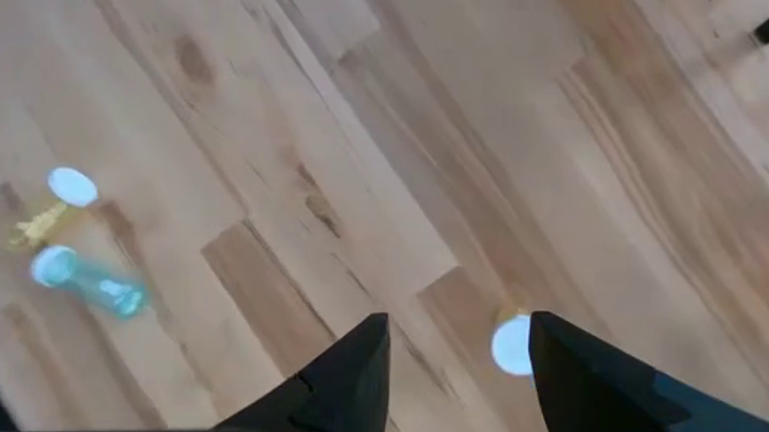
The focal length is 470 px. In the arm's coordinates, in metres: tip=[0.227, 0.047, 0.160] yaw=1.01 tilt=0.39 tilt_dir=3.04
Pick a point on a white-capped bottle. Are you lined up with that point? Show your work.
White-capped bottle: at (512, 349)
Where the gripper would land: (492, 277)
Gap right in the picture: about 0.011 m
Gap up in the picture: about -0.029 m
Picture right, in the arm's axes = (cos(yaw), sin(yaw)) = (cos(1.01), sin(1.01)) = (0.532, 0.847)
Picture up, in the arm's axes = (-sin(yaw), cos(yaw)) = (-0.847, 0.532)
Move = gap right * picture right + gap up * picture up = 0.011 * (0.532, 0.847) + (-0.029) * (-0.847, 0.532) = (0.030, -0.006) m
New position = tip + move = (0.227, 0.047) + (0.030, -0.006) = (0.257, 0.041) m
Distance to move = sqrt(0.030^2 + (-0.006)^2) = 0.031 m
Lined up (within 0.02 m)? 0.031 >= 0.02, so no
